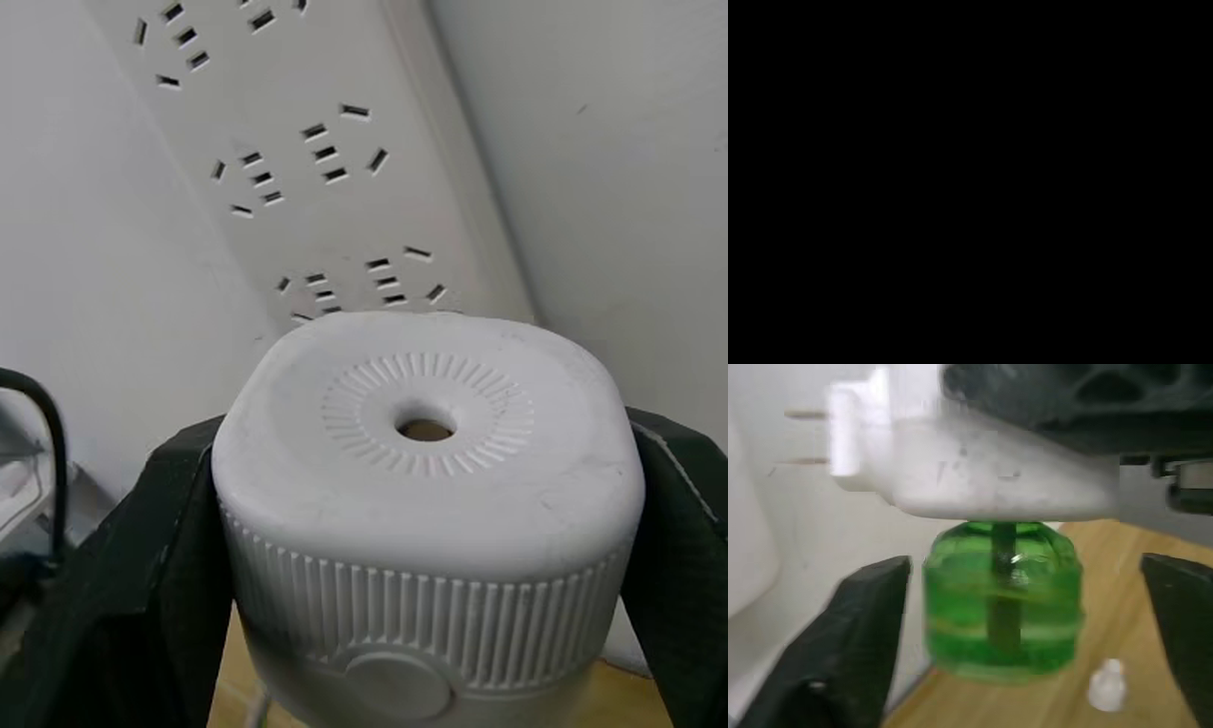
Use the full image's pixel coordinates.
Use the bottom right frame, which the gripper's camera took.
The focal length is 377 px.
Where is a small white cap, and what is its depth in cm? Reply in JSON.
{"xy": [1107, 683], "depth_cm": 31.2}
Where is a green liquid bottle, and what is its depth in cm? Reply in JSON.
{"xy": [1003, 598], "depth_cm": 8.2}
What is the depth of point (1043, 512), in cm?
6.9
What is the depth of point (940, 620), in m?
0.089
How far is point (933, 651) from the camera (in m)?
0.093
